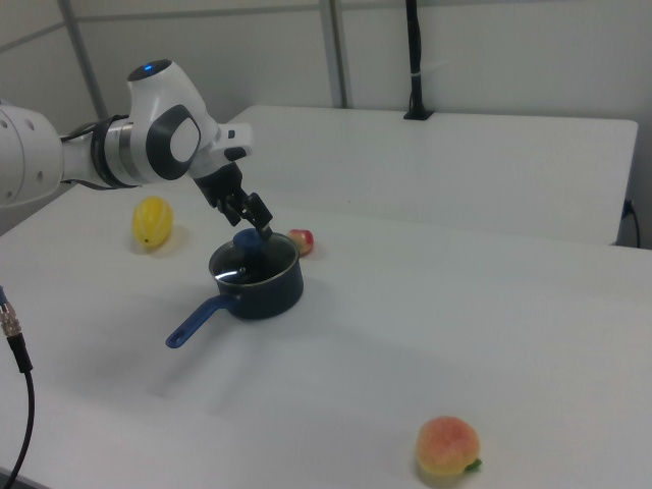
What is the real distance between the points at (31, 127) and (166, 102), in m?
0.25
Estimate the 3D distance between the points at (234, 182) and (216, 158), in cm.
6.7
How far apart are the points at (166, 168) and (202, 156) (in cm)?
10.6
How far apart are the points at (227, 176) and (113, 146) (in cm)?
20.1
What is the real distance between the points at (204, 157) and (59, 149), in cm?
29.9
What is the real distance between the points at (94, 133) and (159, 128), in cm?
10.8
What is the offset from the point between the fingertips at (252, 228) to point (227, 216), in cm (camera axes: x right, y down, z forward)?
-4.6, -2.3, 0.8
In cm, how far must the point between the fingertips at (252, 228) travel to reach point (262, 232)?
5.3
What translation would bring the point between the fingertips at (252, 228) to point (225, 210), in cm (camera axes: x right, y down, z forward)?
-4.8, -3.3, 0.1
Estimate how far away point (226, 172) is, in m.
1.00
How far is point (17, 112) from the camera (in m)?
0.65
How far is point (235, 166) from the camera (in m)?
1.02
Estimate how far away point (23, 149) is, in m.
0.64
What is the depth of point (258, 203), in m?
1.02
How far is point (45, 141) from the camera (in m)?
0.66
